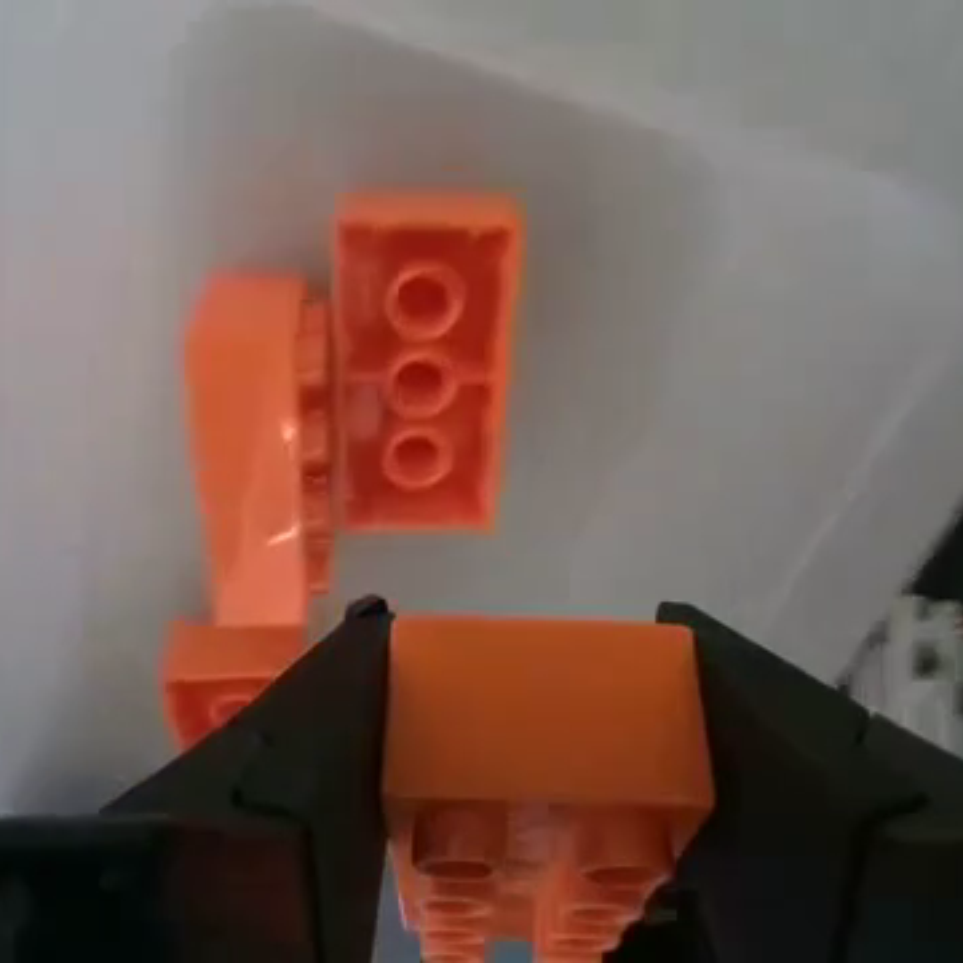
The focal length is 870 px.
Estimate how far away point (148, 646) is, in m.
0.221
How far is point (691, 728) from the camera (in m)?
0.084
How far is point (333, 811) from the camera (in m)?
0.065
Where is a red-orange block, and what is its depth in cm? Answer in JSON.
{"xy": [426, 244], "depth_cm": 13.9}
